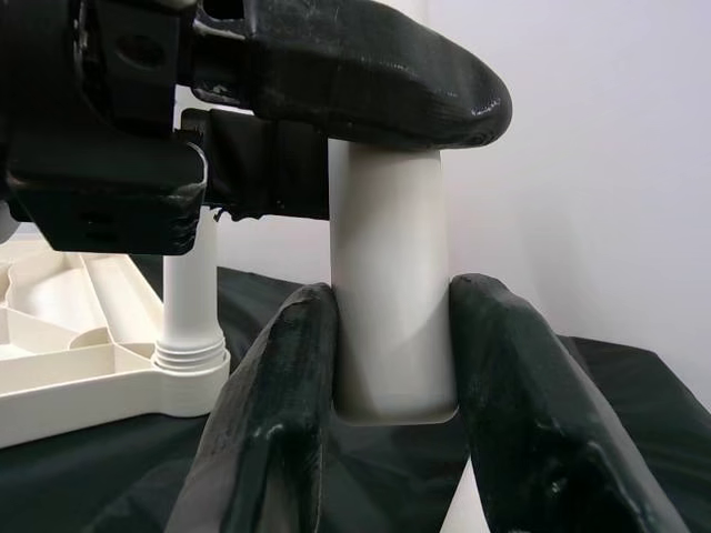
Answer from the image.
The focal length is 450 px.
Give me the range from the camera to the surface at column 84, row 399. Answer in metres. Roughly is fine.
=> 0.30 m
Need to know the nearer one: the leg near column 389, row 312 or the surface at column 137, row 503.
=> the leg near column 389, row 312
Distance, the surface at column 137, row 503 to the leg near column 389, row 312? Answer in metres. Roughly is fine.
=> 0.24 m
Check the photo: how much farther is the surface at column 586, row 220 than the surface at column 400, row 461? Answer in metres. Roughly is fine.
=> 0.18 m
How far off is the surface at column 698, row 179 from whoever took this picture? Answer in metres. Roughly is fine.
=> 0.44 m
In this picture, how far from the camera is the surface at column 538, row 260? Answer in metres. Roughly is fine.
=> 0.52 m
